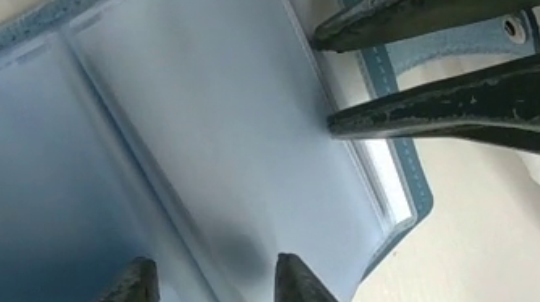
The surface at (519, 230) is 0.0cm above the table.
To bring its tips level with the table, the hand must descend 1.5cm.
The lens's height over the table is 13.2cm.
